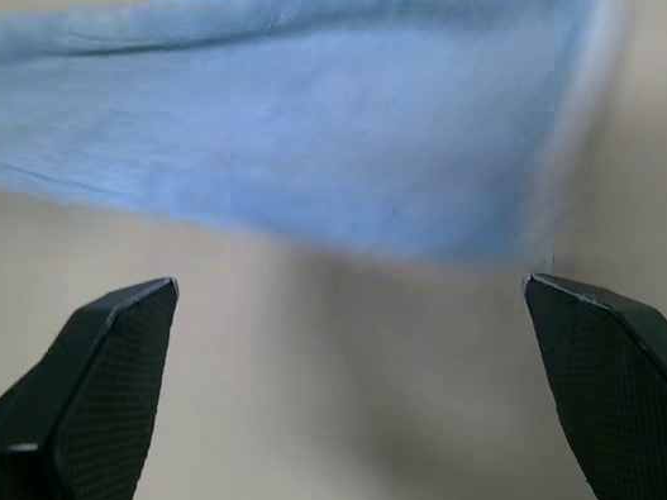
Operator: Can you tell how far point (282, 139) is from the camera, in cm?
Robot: About 18.0 cm.
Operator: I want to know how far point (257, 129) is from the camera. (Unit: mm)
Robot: About 188 mm.
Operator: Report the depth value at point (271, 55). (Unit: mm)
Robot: About 204 mm.
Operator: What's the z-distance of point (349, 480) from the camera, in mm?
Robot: About 109 mm.
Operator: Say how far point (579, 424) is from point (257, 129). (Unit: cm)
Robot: About 14.6 cm.
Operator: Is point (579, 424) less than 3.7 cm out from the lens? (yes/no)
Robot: No.
